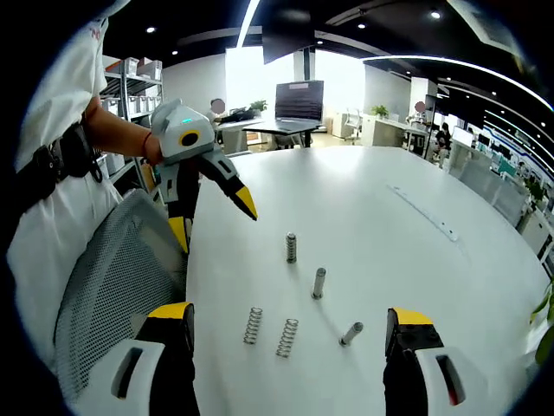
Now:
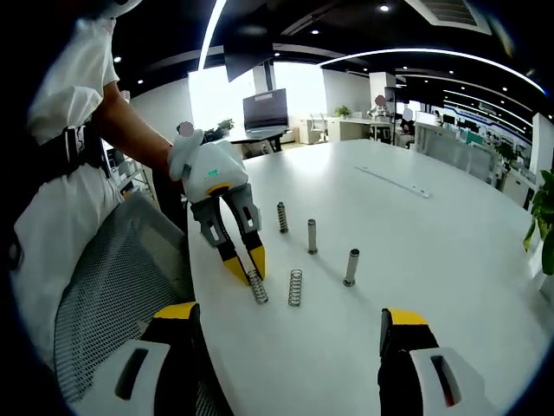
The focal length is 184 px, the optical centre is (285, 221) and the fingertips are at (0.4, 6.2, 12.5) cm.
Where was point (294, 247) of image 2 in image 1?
[298, 283]
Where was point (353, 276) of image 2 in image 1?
[351, 339]
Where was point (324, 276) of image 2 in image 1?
[321, 328]
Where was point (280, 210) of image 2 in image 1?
[290, 241]
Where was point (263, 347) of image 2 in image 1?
[243, 388]
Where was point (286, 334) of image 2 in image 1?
[268, 382]
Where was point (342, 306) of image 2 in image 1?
[334, 367]
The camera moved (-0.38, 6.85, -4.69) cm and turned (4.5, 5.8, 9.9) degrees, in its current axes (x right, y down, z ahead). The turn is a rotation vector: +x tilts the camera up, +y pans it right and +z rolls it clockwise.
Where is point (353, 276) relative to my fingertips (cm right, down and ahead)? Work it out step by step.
Match in image 1: (351, 339)
Lens distortion: too large to triangulate
Depth by eye ≈ 21.9 cm
Right of the camera ≈ 8.9 cm
Down from the camera ≈ 7.0 cm
Offset = (right, down, depth) - fingertips = (8.9, 7.0, 21.9) - (0.4, 6.2, 12.5) = (8.5, 0.8, 9.4) cm
Between the fingers? no
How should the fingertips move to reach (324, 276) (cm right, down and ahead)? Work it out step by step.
Match in image 1: (321, 328)
Lens distortion: too large to triangulate
Depth by eye ≈ 24.4 cm
Right of the camera ≈ 5.4 cm
Down from the camera ≈ 7.7 cm
Offset = (right, down, depth) - fingertips = (5.4, 7.7, 24.4) - (0.4, 6.2, 12.5) = (5.0, 1.5, 11.9) cm
Between the fingers? no
